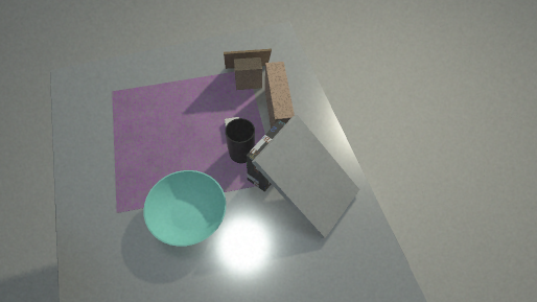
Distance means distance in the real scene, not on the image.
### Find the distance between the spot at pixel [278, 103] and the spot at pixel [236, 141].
5.5in

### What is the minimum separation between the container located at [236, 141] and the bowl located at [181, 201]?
3.0in

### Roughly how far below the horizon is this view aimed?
58 deg

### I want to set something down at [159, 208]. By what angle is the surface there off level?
43 deg

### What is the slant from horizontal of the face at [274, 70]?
0 deg

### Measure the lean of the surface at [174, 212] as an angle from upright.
89 deg

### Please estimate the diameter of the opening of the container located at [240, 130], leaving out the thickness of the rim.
2.4in

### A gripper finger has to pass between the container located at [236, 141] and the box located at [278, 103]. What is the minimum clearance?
1.9in

